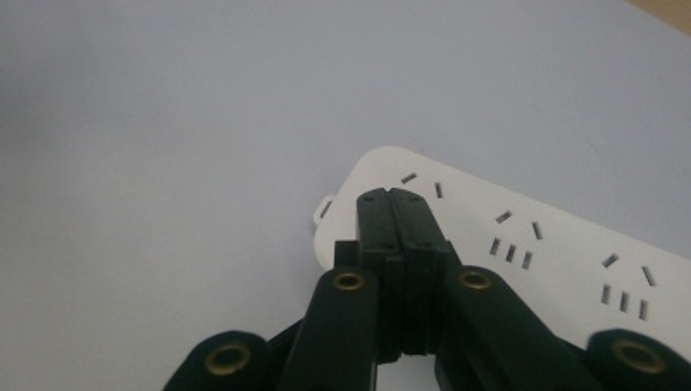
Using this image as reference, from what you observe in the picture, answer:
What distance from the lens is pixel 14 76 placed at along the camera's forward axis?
242 mm

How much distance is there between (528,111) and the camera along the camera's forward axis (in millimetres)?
224

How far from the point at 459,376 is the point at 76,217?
0.665 ft

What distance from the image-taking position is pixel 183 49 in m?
0.255

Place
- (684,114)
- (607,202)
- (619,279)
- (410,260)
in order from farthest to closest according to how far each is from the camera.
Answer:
(684,114)
(607,202)
(619,279)
(410,260)

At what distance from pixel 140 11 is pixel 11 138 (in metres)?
0.128

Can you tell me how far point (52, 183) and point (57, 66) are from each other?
0.319ft

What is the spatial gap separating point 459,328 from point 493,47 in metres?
0.242

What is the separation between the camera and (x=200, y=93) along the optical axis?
0.234 metres

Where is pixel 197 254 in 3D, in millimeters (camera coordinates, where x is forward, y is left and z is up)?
(180, 71, -28)

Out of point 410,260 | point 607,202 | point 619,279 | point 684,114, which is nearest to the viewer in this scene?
point 410,260

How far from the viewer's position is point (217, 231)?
7.32 inches

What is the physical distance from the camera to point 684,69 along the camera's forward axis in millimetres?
239

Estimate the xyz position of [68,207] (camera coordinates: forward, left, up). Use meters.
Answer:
(0.194, 0.144, -0.006)

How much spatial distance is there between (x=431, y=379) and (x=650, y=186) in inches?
6.14

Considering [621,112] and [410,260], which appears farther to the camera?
[621,112]

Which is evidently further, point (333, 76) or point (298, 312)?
point (333, 76)

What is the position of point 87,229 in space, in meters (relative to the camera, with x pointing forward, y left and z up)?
(0.187, 0.129, -0.017)

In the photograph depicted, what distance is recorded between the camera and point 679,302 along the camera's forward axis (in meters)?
0.134

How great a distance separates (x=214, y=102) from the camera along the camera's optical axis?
0.755 ft

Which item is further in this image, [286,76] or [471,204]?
[286,76]

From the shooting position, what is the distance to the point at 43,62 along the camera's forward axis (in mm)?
249

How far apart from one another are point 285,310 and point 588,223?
5.23 inches
